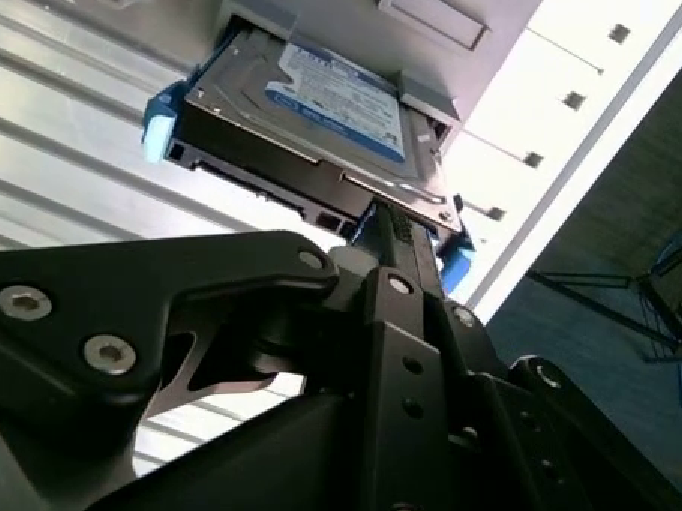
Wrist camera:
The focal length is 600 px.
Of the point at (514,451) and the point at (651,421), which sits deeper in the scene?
point at (651,421)
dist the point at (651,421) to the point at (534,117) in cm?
150
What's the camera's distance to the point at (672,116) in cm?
114
